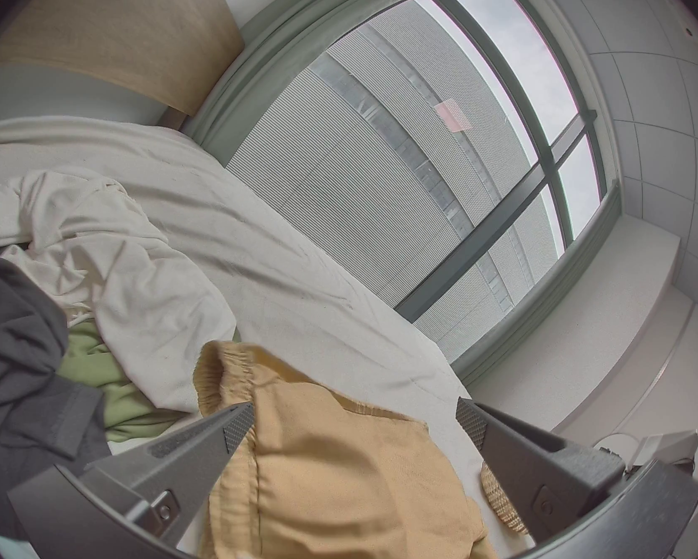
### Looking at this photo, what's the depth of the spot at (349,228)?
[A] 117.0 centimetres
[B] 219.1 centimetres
A

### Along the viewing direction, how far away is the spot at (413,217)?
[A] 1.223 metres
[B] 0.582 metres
A

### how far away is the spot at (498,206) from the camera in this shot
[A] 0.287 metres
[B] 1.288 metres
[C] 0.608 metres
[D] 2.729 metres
B

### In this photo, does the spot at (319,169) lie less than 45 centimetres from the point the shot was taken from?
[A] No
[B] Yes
A

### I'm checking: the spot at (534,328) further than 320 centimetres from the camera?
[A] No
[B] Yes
A

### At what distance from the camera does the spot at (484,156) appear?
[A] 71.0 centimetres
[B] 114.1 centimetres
B

